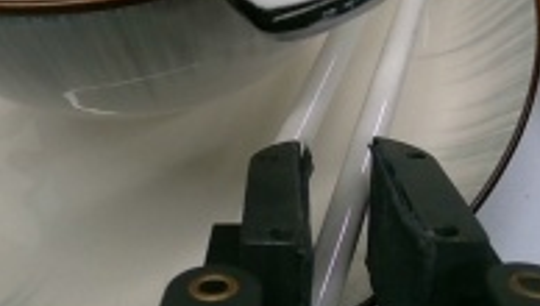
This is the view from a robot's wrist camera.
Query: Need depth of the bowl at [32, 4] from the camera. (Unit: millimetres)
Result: From where the picture was taken, the bowl at [32, 4] is about 83 millimetres away.
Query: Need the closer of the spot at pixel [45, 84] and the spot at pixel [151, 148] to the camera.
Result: In the depth comparison of the spot at pixel [45, 84] and the spot at pixel [151, 148], the closer one is the spot at pixel [45, 84].
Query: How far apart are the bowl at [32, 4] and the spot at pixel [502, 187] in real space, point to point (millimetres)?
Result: The distance separating the bowl at [32, 4] and the spot at pixel [502, 187] is roughly 112 millimetres.
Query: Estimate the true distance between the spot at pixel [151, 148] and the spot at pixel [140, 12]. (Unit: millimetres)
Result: The spot at pixel [151, 148] and the spot at pixel [140, 12] are 67 millimetres apart.
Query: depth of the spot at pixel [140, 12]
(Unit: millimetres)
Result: From where the picture was taken, the spot at pixel [140, 12] is about 85 millimetres away.
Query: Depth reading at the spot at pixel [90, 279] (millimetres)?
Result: The distance between the lens and the spot at pixel [90, 279] is 132 millimetres.
